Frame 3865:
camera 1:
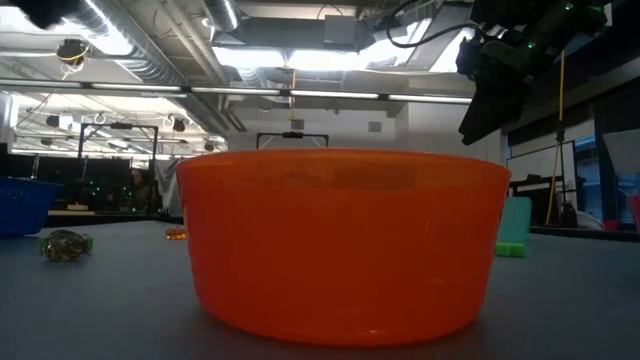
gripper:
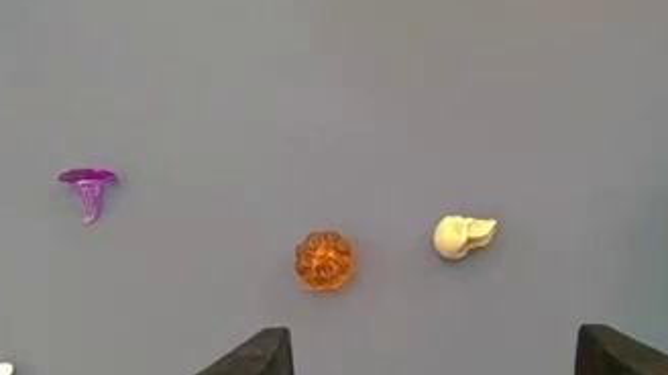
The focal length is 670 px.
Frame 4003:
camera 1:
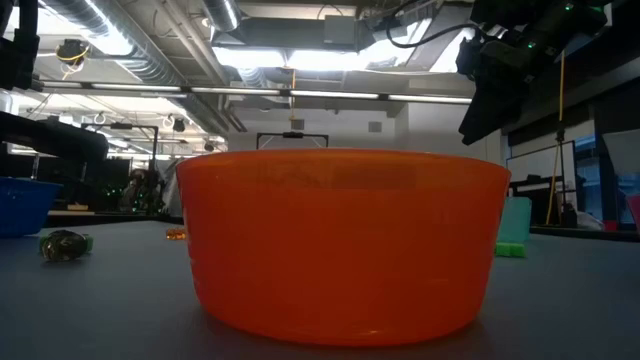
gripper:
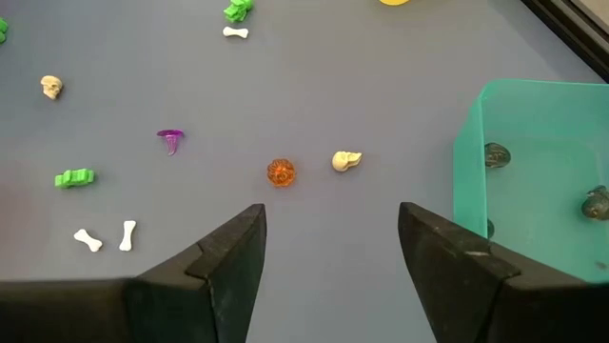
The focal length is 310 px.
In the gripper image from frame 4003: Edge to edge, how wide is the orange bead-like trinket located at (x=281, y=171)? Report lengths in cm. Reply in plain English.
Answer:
Something like 2.3 centimeters.
